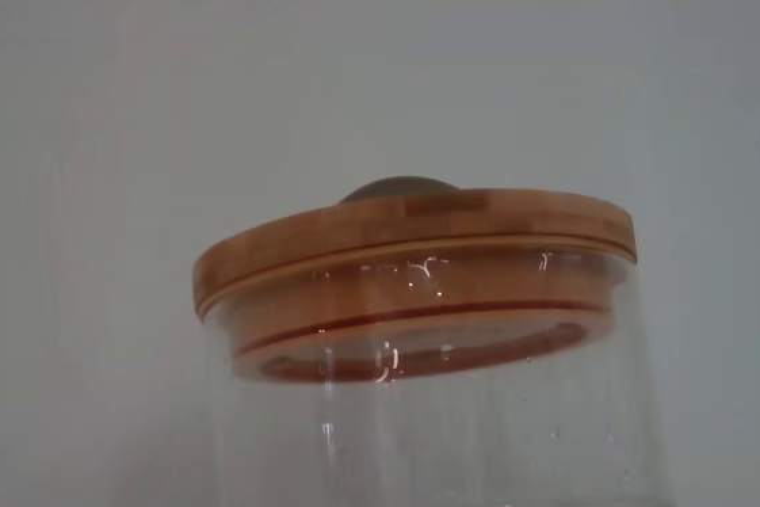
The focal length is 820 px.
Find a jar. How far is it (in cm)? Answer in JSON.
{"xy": [443, 467], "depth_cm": 25.8}
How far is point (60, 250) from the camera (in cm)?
36.4
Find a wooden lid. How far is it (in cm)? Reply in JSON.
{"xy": [373, 227], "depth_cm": 21.5}
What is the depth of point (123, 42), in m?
0.396
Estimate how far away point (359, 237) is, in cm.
21.6
